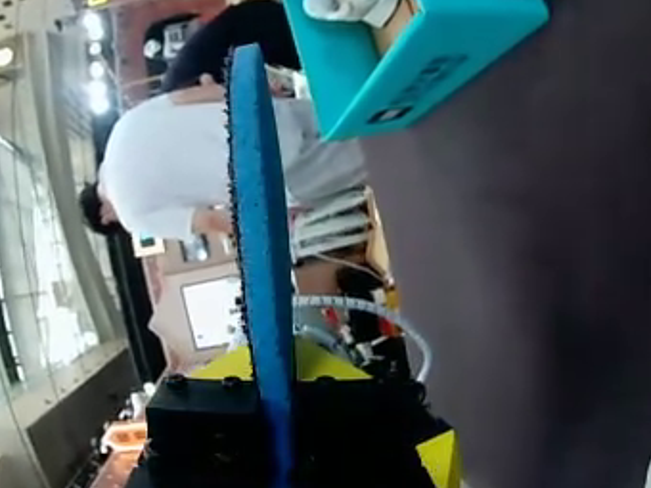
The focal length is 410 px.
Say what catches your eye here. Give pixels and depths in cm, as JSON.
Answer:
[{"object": "insole", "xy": [255, 217], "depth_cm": 7.7}]

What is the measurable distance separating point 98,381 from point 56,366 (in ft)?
2.50

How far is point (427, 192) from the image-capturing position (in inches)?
24.45

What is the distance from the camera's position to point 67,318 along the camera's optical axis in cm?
570.8

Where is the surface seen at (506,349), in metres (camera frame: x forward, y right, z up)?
(0.500, 0.247, -0.148)

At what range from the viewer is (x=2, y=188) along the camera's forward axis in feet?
15.58

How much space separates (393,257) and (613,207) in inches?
22.51

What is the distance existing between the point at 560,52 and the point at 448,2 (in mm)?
126

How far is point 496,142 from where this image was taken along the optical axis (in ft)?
1.39

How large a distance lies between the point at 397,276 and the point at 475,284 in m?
0.31

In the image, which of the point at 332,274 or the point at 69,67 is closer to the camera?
the point at 332,274

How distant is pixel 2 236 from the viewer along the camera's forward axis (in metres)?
4.74

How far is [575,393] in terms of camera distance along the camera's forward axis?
368 millimetres

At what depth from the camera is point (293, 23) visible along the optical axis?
0.59 metres

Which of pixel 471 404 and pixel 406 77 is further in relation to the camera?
pixel 471 404

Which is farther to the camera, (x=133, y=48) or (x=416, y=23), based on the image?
(x=133, y=48)

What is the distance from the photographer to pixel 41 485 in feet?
11.71

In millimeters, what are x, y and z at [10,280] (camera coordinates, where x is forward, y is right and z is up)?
(4779, -4740, -741)
